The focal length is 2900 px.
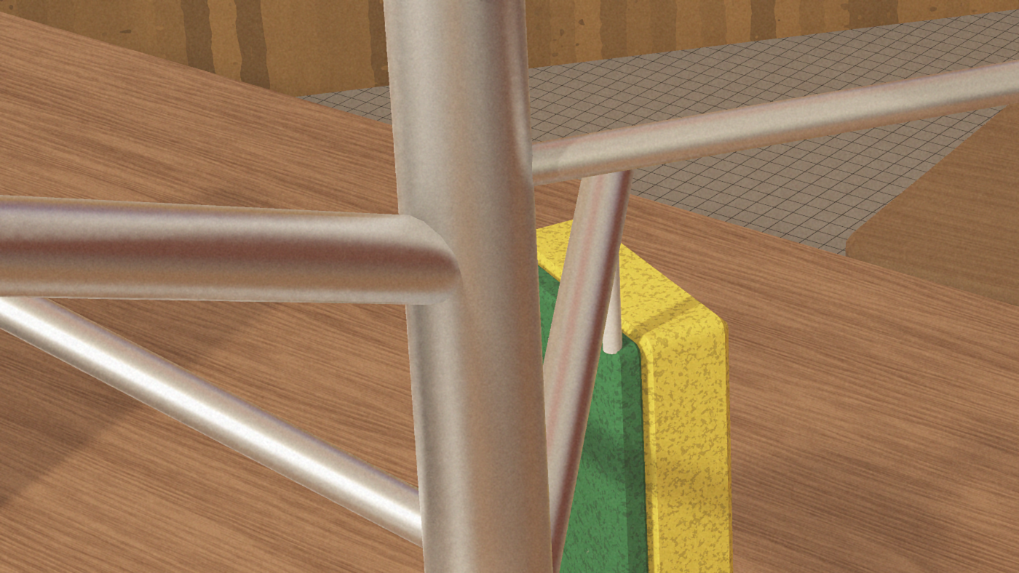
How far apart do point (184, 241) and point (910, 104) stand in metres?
0.11

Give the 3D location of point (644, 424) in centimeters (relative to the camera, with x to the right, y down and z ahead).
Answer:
(2.6, 2.7, 56.1)

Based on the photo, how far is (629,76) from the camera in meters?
3.27

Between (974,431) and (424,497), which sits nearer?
(424,497)

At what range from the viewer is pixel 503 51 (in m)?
0.39

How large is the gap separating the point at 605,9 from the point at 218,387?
2868 millimetres

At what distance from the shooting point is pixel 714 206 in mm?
2956

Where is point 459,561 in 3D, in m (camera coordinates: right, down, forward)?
(-0.007, 0.040, 0.422)

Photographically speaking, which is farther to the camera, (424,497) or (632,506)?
(632,506)

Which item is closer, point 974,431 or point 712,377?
point 712,377

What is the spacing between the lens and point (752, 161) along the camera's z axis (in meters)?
3.05

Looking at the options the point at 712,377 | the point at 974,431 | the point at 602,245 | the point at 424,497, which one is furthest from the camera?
the point at 974,431

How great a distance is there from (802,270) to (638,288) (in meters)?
0.44

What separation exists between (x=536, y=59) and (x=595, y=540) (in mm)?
2738

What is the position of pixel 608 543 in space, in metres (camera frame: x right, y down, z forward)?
(0.020, 0.051, 0.574)

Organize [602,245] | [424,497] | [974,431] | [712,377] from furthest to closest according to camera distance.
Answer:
[974,431]
[712,377]
[602,245]
[424,497]

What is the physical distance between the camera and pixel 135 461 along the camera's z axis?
90.9 centimetres

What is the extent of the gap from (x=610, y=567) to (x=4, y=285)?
25.0 centimetres

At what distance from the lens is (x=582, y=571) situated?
1.936ft

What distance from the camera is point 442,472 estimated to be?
1.367 feet

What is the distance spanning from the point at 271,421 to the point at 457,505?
39 mm

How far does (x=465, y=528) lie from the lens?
1.376 ft

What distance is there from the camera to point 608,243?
51.9cm
